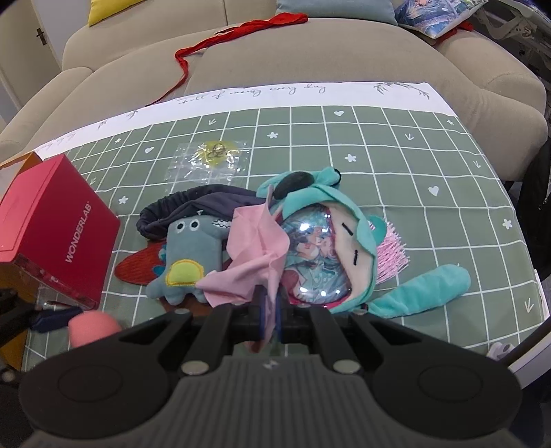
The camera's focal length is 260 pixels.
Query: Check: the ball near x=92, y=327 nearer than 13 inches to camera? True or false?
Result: true
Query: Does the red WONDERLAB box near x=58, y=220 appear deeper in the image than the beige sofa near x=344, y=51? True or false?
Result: false
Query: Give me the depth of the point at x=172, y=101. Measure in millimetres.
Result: Roughly 418 millimetres from the viewpoint.
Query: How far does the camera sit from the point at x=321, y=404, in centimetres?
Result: Approximately 4.5 centimetres.
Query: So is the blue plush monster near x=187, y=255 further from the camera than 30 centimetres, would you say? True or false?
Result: false
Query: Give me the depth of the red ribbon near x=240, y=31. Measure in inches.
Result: About 21.5 inches.
